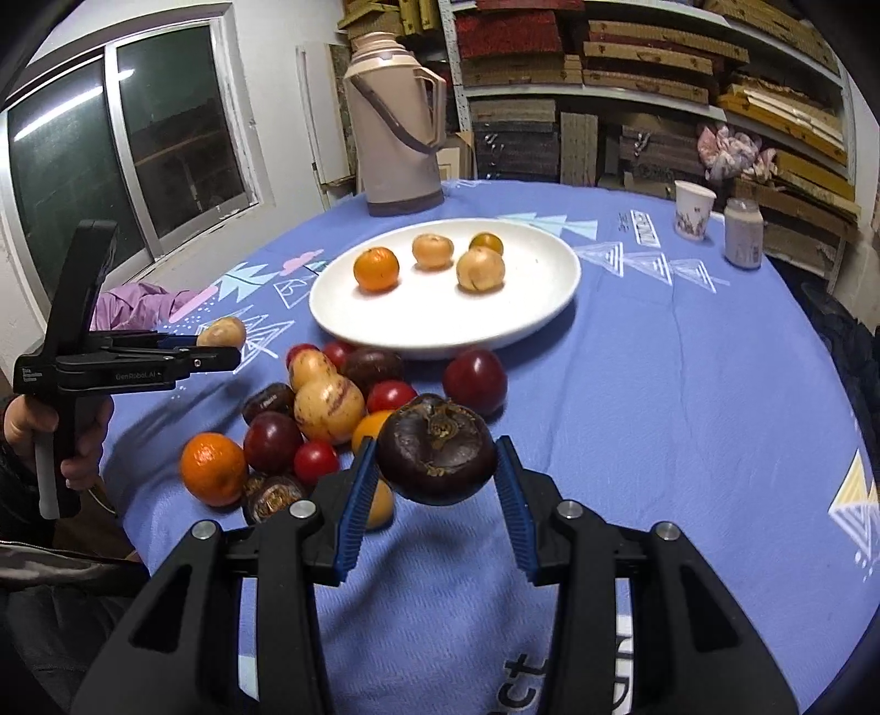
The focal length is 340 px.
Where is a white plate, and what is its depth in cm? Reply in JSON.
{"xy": [426, 319], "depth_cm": 29.4}
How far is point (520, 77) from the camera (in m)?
1.001
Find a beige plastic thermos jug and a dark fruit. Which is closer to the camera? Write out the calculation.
Beige plastic thermos jug: at (399, 132), depth ≈ 48.1 cm
Dark fruit: at (435, 447), depth ≈ 10.9 cm
Comparison: 10.9 < 48.1
Answer: dark fruit
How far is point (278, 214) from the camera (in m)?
1.371
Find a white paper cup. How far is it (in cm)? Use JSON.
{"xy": [694, 202], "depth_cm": 35.4}
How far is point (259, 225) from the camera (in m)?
1.308
